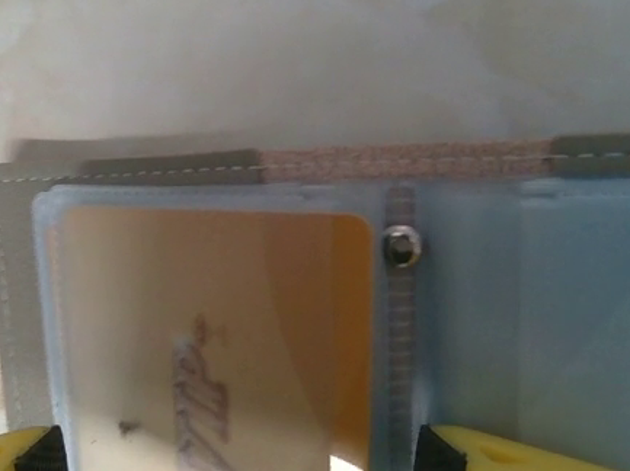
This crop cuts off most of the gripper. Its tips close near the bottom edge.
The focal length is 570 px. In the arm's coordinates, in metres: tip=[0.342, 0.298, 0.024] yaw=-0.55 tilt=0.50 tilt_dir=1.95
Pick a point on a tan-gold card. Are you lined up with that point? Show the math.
Tan-gold card: pixel (210, 364)
Going straight down, the gripper lands at: (249, 446)
Error right in the picture ~ -0.007 m
Error up in the picture ~ 0.015 m
Picture right, in the arm's axes = (cos(yaw), sin(yaw)) = (cos(-0.55), sin(-0.55)) = (0.853, -0.523)
Picture up, in the arm's axes = (-sin(yaw), cos(yaw)) = (0.523, 0.853)
Move = error right * picture right + error up * picture up = -0.007 * (0.853, -0.523) + 0.015 * (0.523, 0.853) = (0.002, 0.016) m
Goal = tip + move = (0.342, 0.298) + (0.002, 0.016) = (0.344, 0.314) m
Distance to move = sqrt(0.002**2 + 0.016**2) = 0.016 m
Lined up (within 0.02 m)? 0.016 < 0.02, so yes
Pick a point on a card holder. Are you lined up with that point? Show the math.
Card holder: pixel (546, 320)
Going straight down, the gripper lands at: (249, 446)
Error right in the picture ~ 0.044 m
Error up in the picture ~ 0.024 m
Picture right, in the arm's axes = (cos(yaw), sin(yaw)) = (cos(-0.55), sin(-0.55)) = (0.853, -0.523)
Picture up, in the arm's axes = (-sin(yaw), cos(yaw)) = (0.523, 0.853)
Move = error right * picture right + error up * picture up = 0.044 * (0.853, -0.523) + 0.024 * (0.523, 0.853) = (0.050, -0.003) m
Goal = tip + move = (0.342, 0.298) + (0.050, -0.003) = (0.392, 0.295) m
Distance to move = sqrt(0.050**2 + (-0.003)**2) = 0.050 m
Lined up (within 0.02 m)? 0.050 >= 0.02, so no
